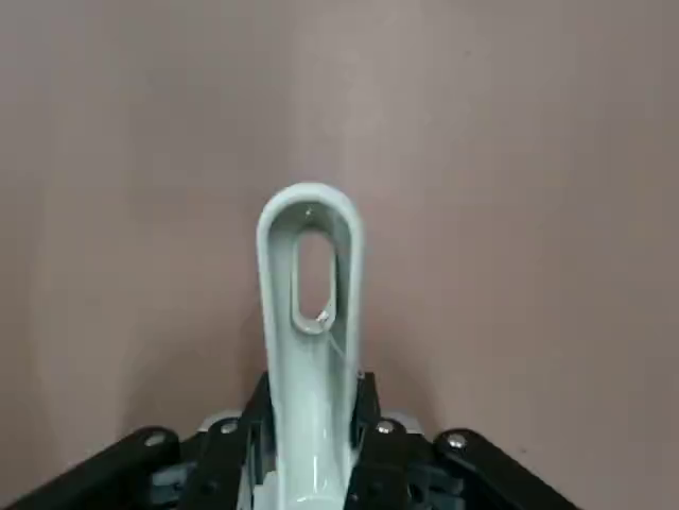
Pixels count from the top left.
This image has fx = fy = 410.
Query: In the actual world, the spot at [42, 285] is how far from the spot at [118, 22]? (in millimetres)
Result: About 179 millimetres apart.
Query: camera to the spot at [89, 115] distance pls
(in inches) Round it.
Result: Its depth is about 11 inches.
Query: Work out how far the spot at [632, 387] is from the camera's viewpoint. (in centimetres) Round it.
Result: It's roughly 31 centimetres from the lens.
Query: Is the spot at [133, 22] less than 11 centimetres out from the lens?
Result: No
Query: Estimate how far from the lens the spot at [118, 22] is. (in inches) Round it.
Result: About 11 inches from the camera.
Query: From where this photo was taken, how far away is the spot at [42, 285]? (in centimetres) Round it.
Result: Approximately 26 centimetres.
